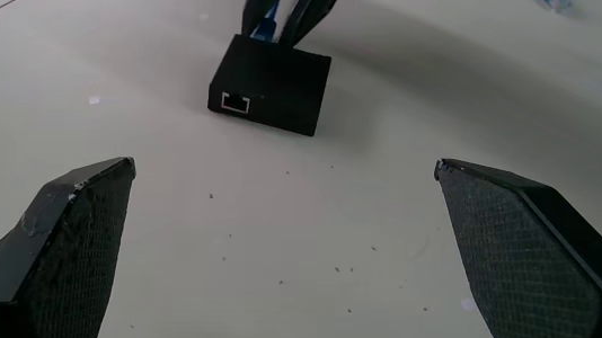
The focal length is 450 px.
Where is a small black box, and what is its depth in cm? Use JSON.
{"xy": [268, 83], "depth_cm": 23.3}
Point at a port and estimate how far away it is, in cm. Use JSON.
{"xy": [233, 101], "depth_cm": 23.1}
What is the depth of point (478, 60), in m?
0.281
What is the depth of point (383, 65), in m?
0.268
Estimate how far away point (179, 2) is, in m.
0.297
